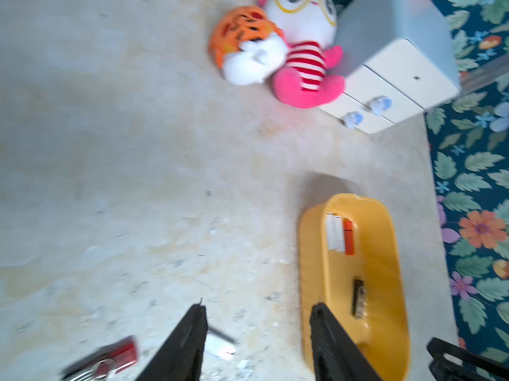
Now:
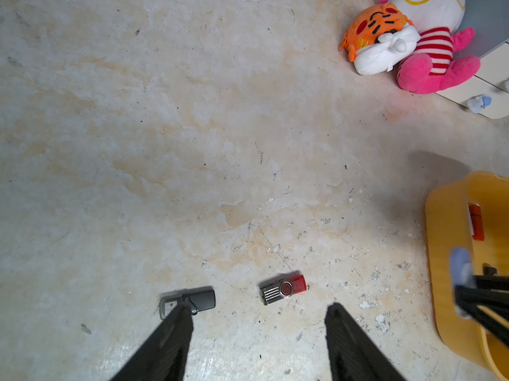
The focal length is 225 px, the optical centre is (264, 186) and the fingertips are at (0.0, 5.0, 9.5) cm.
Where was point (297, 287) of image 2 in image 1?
[123, 361]
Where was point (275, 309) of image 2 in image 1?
out of view
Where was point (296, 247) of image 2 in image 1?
[129, 305]
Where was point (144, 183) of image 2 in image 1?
out of view
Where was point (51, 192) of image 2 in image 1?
out of view
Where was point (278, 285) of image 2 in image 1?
[91, 367]
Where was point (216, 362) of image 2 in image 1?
out of view
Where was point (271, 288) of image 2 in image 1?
[79, 374]
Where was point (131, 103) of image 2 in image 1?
out of view
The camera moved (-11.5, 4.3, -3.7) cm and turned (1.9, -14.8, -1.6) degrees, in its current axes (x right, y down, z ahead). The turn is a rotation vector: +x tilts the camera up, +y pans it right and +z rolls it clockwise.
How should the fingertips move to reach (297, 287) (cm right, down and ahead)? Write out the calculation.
Match in image 1: (123, 361)
Lens distortion: small
Corrected for the turn = (123, 361) rotated by (-1.9, 14.8, 1.6) degrees = (187, 349)
Disparity in x = 187 - 297 = -110 px
Pixels from centre = 187 - 264 = -77 px
Depth = (focal length · move right - pixels from centre · move ahead) / disparity = (225 · (-11.5) - (-77) · (-3.7)) / (-110) = (-2587.5 - 284.9) / (-110) = -2872.4 / (-110) = 26.1 cm
Right of the camera ≈ 3.9 cm
Down from the camera ≈ 11.1 cm
From the fingertips = (right, down, depth) - fingertips = (3.9, 11.1, 26.1) - (0.0, 5.0, 9.5) = (3.9, 6.1, 16.6) cm
Between the fingers? no
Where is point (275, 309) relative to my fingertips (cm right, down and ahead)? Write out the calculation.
Match in image 1: out of view, so can't triangulate
Depth by eye ≈ 25.8 cm
Right of the camera ≈ 1.3 cm
Down from the camera ≈ 13.2 cm
From the fingertips = (right, down, depth) - fingertips = (1.3, 13.2, 25.8) - (0.0, 5.0, 9.5) = (1.3, 8.2, 16.3) cm
Between the fingers? no
